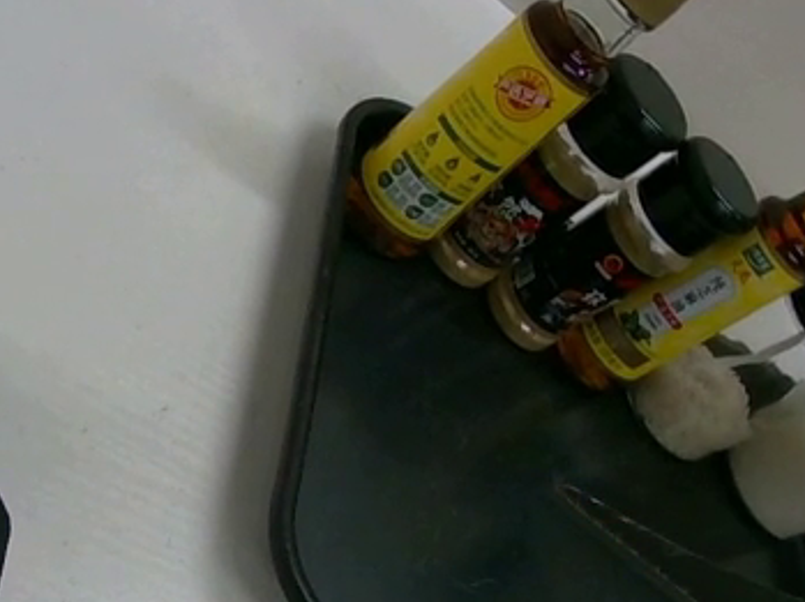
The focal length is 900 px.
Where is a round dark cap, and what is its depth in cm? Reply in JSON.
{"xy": [635, 123], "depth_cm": 31.1}
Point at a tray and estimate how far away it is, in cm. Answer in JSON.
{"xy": [434, 434], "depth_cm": 33.9}
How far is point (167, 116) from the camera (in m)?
0.327
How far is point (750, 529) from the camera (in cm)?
44.8
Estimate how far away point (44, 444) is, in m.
0.246
